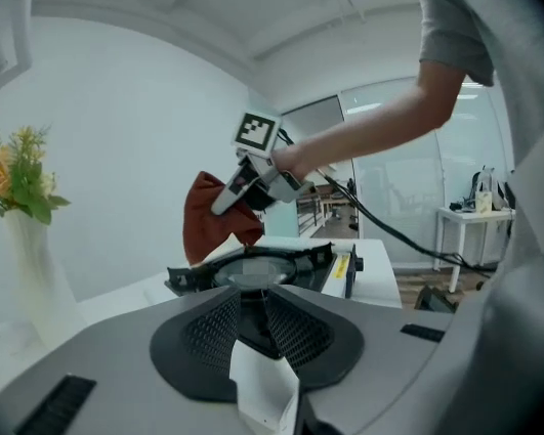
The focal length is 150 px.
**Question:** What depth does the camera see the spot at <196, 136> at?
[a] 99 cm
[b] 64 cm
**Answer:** a

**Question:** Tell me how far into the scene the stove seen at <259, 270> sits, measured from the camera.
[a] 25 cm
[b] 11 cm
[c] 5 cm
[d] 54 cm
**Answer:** a

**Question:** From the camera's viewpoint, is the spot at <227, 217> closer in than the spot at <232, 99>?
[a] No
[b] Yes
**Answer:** b

